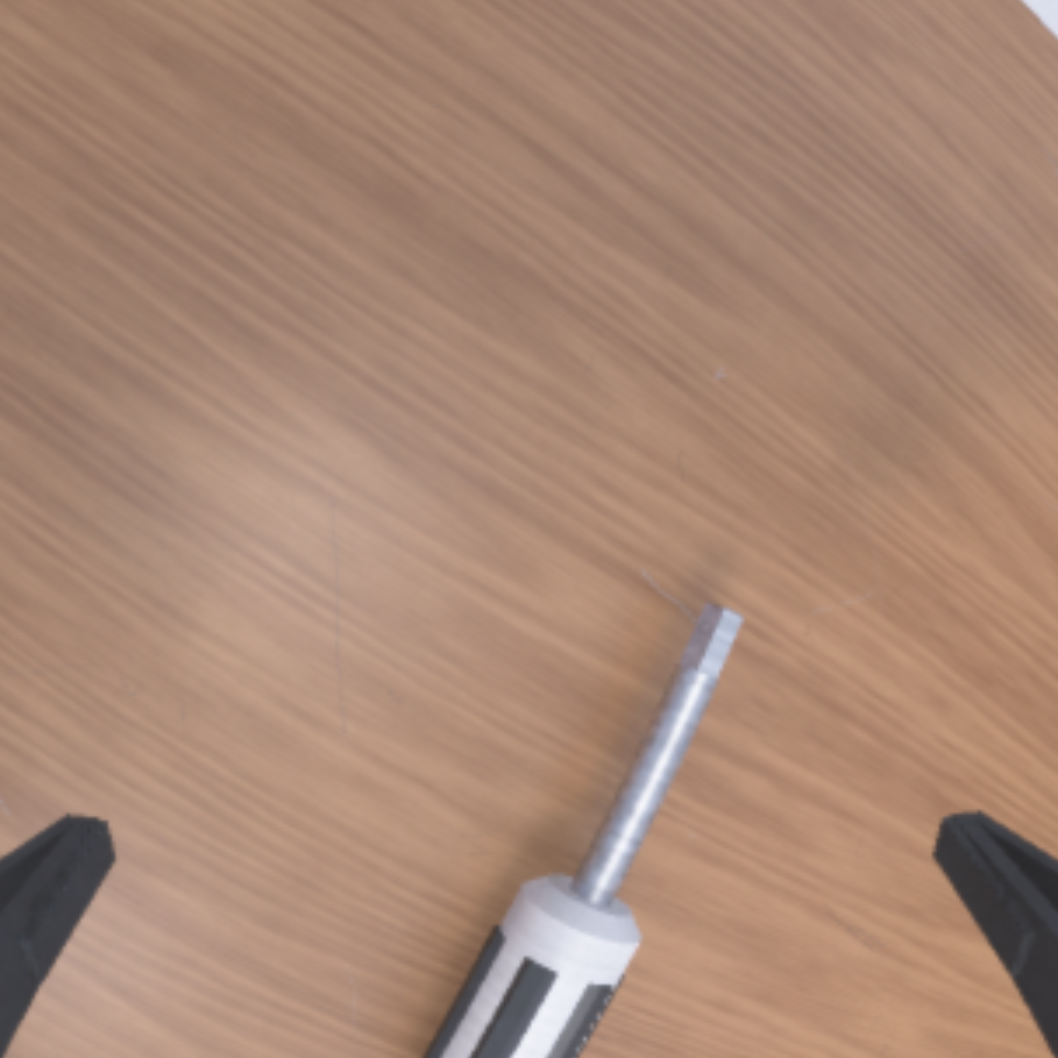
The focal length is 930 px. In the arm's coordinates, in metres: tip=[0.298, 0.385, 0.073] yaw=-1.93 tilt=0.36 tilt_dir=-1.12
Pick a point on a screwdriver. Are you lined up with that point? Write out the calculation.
Screwdriver: pixel (567, 920)
Going straight down, the gripper lands at: (441, 747)
Error right in the picture ≈ 0.015 m
Error up in the picture ≈ -0.022 m
Picture right, in the arm's axes = (cos(yaw), sin(yaw)) = (cos(-1.93), sin(-1.93)) = (-0.352, -0.936)
Picture up, in the arm's axes = (-sin(yaw), cos(yaw)) = (0.936, -0.352)
Move = error right × picture right + error up × picture up = 0.015 × (-0.352, -0.936) + (-0.022) × (0.936, -0.352) = (-0.026, -0.006) m
Target = tip + move = (0.298, 0.385) + (-0.026, -0.006) = (0.272, 0.379) m
Length of the move = √((-0.026)² + (-0.006)²) = 0.027 m
Lined up (within 0.02 m)? 0.027 ≥ 0.02, so no
